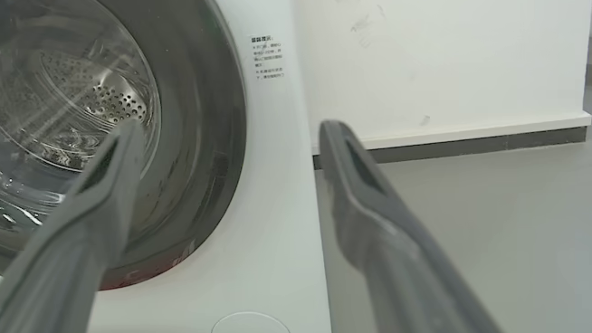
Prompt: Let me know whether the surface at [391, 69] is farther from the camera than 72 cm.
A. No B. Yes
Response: B. Yes

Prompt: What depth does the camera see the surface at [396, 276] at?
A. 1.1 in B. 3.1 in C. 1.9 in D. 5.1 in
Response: B. 3.1 in

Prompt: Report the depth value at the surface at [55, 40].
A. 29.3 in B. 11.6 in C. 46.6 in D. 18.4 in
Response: D. 18.4 in

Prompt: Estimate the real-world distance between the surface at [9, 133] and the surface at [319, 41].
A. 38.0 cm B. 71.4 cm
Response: B. 71.4 cm

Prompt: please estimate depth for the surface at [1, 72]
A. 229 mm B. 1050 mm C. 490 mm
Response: C. 490 mm

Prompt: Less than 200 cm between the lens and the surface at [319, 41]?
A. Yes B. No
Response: A. Yes

